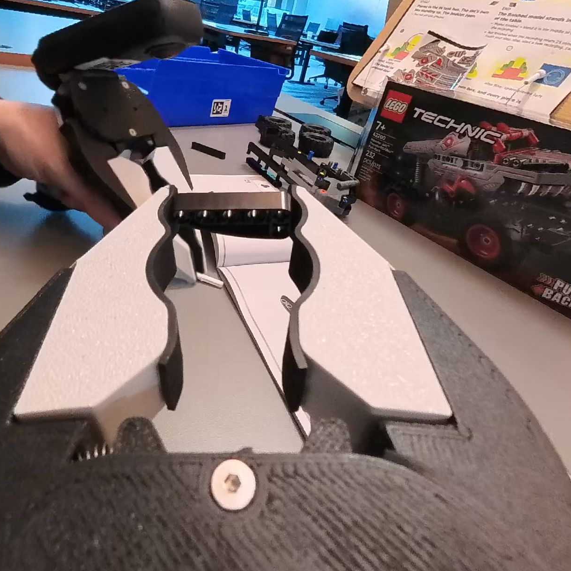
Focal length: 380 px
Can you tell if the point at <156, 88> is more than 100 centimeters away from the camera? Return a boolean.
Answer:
False
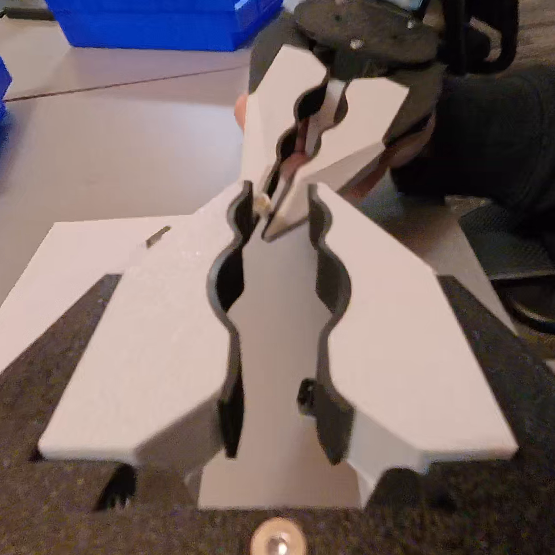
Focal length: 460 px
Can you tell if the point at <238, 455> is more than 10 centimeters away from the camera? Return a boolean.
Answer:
True
